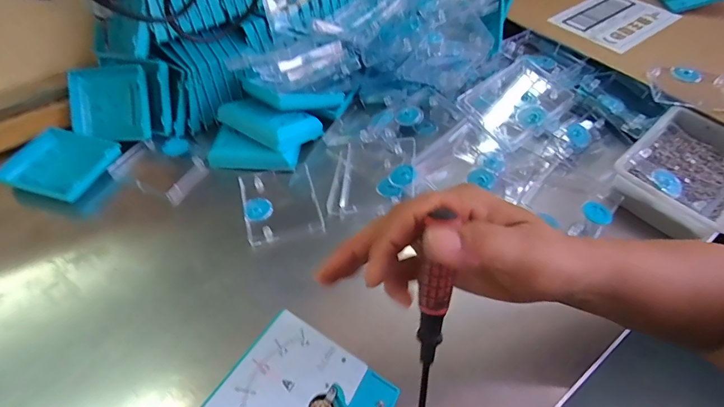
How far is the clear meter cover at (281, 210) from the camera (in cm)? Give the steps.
Edge pixels: (242, 219), (319, 203)
Real span ≈ 9.5 cm
Span in the image = √((319 - 242)² + (219 - 203)²) = 79 px
Focal length ≈ 380 px
Depth = focal length × real span / span in the image = 380 × 9.5 / 79 = 45.7 cm
